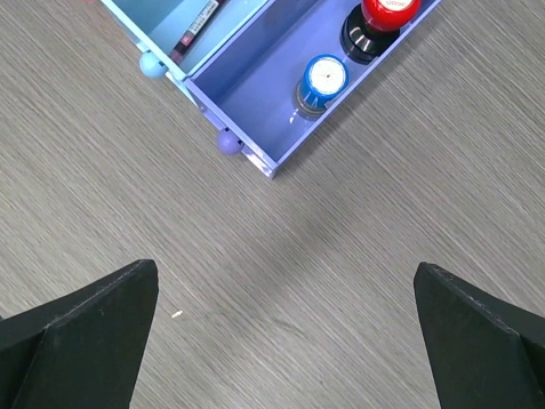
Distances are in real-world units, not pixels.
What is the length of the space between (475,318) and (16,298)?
0.342 metres

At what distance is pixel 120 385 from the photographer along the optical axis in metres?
0.120

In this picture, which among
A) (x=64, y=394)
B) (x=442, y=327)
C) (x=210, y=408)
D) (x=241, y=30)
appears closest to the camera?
(x=64, y=394)

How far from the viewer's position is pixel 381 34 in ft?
0.977

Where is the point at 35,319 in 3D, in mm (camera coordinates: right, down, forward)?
(-49, 24, 94)

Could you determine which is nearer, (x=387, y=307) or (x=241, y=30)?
(x=241, y=30)

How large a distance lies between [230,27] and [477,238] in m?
0.248

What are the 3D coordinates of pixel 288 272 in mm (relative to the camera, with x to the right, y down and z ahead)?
(12, 51, 337)

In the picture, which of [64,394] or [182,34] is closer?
[64,394]

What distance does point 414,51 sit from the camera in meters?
0.345

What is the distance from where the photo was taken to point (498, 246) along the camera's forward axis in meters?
0.334

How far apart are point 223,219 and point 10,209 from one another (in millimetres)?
161

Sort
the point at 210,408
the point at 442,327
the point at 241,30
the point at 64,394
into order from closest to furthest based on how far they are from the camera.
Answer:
the point at 64,394 → the point at 442,327 → the point at 241,30 → the point at 210,408

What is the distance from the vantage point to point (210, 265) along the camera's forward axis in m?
0.338

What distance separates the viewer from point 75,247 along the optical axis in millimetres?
341

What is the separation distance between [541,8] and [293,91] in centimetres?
20.9

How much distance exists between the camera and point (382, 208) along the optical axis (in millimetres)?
338

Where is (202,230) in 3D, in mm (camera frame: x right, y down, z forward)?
(-52, 20, 340)

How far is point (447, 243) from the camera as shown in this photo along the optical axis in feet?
1.100

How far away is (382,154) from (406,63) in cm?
7.4

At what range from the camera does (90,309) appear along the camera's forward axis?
0.103m

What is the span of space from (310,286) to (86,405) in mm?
246

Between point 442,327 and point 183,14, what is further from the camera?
point 183,14
